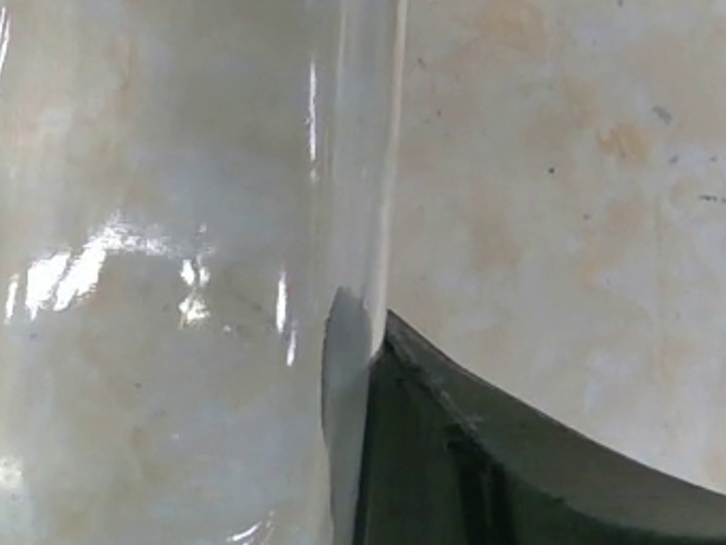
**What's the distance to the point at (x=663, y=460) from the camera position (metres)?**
0.292 meters

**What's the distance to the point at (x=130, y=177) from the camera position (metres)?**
0.119 meters

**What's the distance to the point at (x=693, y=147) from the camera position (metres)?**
0.286 meters

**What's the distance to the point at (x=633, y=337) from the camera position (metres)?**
0.286 meters

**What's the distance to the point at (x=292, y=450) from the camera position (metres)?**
0.116 meters

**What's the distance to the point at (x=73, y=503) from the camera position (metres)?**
0.109 meters

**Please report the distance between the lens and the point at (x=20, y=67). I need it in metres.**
0.115 meters

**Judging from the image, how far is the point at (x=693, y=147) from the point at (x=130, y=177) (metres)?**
0.210 meters

